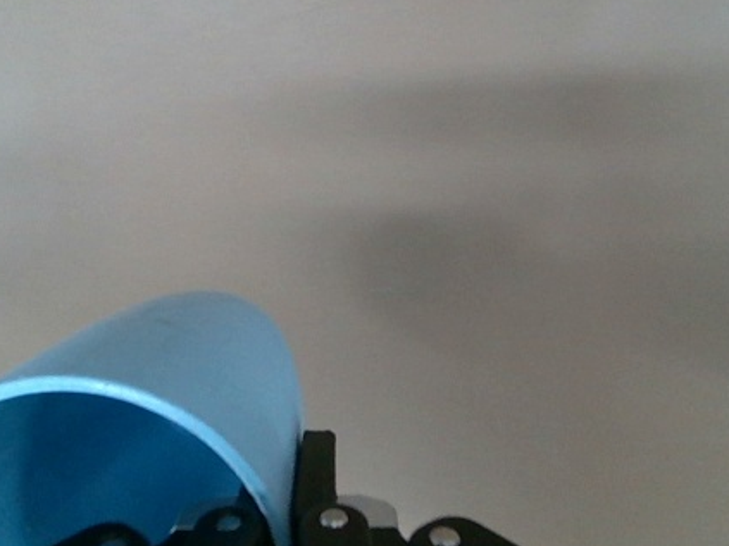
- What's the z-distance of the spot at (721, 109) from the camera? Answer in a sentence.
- The z-distance from the camera to the spot at (721, 109) is 27 centimeters.
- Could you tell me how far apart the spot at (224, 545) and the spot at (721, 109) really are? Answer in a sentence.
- The vector from the spot at (224, 545) to the spot at (721, 109) has a length of 26 centimeters.
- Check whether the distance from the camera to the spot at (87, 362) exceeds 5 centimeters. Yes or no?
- yes
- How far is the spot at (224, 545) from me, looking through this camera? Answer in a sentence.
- From the viewpoint of this photo, the spot at (224, 545) is 11 centimeters away.
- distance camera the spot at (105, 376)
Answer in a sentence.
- From the viewpoint of this photo, the spot at (105, 376) is 12 centimeters away.
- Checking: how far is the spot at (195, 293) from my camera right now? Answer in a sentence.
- The camera is separated from the spot at (195, 293) by 19 centimeters.
